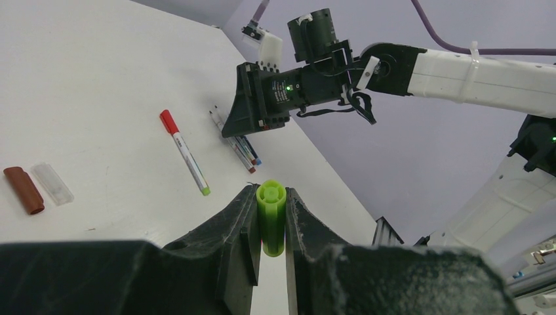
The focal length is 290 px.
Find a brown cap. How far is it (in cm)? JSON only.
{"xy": [19, 180], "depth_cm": 22.8}
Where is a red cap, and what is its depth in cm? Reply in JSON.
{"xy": [166, 118], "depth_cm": 40.2}
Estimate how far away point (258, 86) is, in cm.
40.5
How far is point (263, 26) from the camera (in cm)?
79.9
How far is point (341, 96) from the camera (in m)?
0.369
